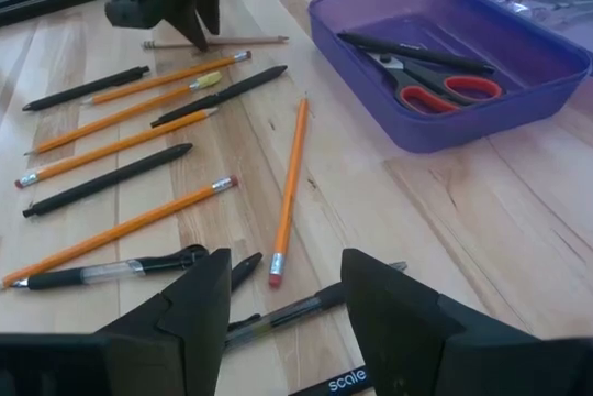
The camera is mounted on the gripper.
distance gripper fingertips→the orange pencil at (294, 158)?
I estimate 6.7 in.
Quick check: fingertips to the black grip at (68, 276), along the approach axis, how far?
About 4.0 in, forward only.
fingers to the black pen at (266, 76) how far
It's 10.9 in.
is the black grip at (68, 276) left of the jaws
Yes
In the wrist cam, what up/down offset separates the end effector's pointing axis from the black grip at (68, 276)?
2.8 in down relative to the gripper axis.
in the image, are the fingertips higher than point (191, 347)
Yes.
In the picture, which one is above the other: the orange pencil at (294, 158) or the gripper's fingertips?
The orange pencil at (294, 158) appears above the gripper's fingertips in the picture.
